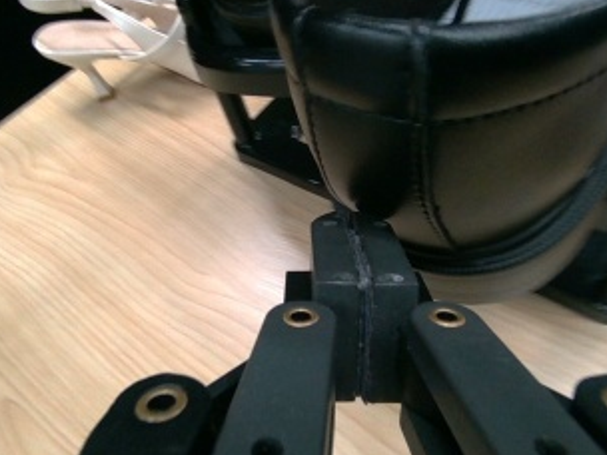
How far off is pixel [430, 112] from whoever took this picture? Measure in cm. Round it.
~7 cm
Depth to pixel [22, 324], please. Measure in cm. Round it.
~29 cm
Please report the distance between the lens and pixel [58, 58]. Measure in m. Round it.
~0.36 m
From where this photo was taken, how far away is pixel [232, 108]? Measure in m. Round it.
~0.29 m
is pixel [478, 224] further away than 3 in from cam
yes
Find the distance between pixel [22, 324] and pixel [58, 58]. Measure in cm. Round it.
~22 cm
